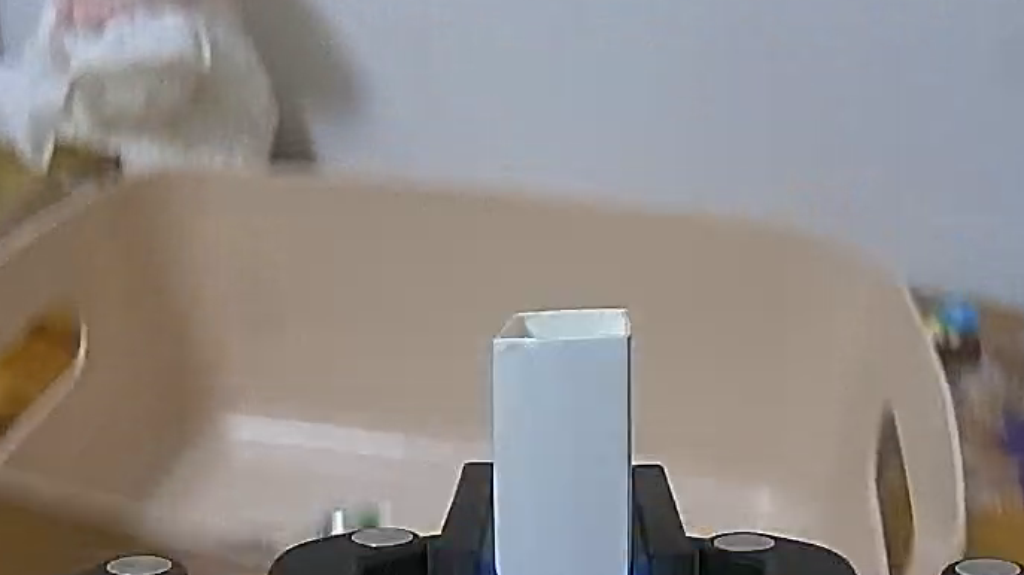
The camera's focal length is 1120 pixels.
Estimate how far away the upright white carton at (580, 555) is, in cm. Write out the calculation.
True size ≈ 1.3 cm
Edge pixels: (495, 556), (629, 555)
Size in pixels = √((629 - 495)² + (556 - 555)²) = 134 px
Depth = focal length · true size / size in pixels = 1120 · 1.3 / 134 = 10.9 cm
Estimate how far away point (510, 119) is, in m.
0.67
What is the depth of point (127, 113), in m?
0.59
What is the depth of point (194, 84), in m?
0.61
